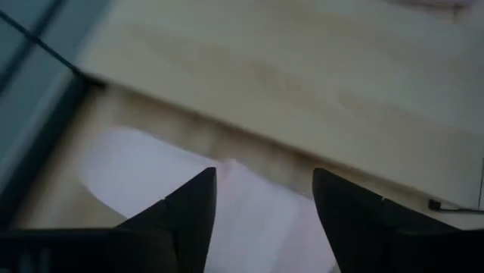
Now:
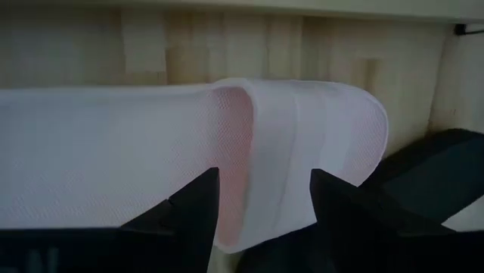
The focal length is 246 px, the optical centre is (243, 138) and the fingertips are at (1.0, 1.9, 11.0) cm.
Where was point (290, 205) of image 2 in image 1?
[242, 265]
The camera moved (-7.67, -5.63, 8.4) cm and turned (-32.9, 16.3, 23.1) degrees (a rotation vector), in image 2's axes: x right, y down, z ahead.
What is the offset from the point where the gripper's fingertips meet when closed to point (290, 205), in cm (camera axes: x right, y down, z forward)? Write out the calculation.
Same point in image 1: (242, 265)
Lens distortion: small
Corrected for the turn = (242, 265) rotated by (32.9, -16.3, -23.1) degrees = (193, 123)
Shift in x = 193 - 290 = -97 px
Pixels from centre = 193 - 243 = -50 px
Depth = (focal length * move right - pixels from centre * move ahead) / shift = (246 * (-7.67) - (-50) * 8.4) / (-97) = (-1886.82 - (-420)) / (-97) = -1466.82 / (-97) = 15.1 cm
Right of the camera = (x - centre x) * depth / focal length = (290 - 243) * 15.1 / 246 = 2.9 cm
Down from the camera = (y - centre y) * depth / focal length = (205 - 138) * 15.1 / 246 = 4.1 cm
From the fingertips = (right, down, depth) - fingertips = (2.9, 4.1, 15.1) - (1.0, 1.9, 11.0) = (1.9, 2.2, 4.1) cm
Between the fingers? no
